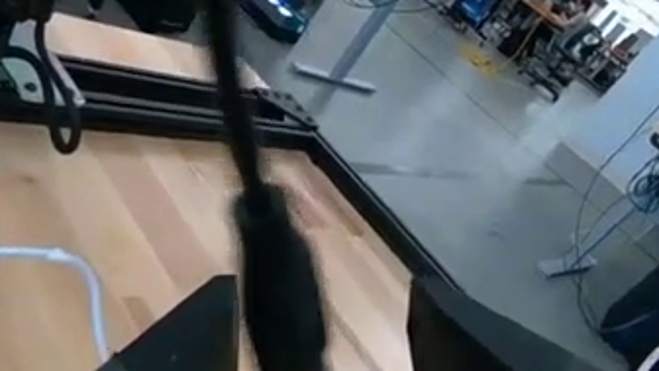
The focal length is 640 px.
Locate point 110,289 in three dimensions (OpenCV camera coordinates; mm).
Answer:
(-129, 61, 362)

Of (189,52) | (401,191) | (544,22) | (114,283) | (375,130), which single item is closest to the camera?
(114,283)

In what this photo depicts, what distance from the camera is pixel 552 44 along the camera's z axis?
4850 millimetres

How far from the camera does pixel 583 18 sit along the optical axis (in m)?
4.750

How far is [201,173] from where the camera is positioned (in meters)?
0.524

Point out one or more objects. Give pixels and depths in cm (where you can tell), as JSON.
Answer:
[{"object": "black plug", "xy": [277, 293], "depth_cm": 10.1}, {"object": "white cable", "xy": [20, 254]}]

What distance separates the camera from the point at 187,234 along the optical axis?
0.447 meters

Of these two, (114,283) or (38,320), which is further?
(114,283)

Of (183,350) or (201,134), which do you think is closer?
(183,350)

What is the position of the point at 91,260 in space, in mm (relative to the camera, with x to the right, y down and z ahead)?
(-144, 45, 372)

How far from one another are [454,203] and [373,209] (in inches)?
98.43

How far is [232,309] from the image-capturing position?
8.9cm

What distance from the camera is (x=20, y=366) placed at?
289 millimetres

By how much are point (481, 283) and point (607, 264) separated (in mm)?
1228

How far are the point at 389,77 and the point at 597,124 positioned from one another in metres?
1.561

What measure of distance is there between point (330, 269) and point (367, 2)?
3.222 m

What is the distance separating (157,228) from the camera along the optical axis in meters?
0.433

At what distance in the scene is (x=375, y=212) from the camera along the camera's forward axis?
0.634m
